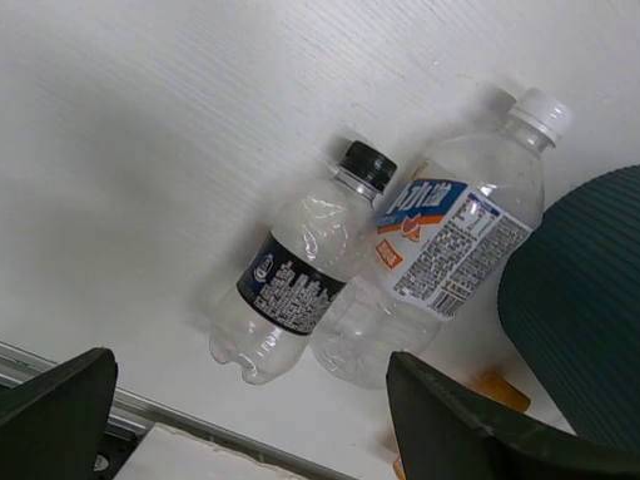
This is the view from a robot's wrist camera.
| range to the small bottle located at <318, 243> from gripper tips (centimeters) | 13.4 |
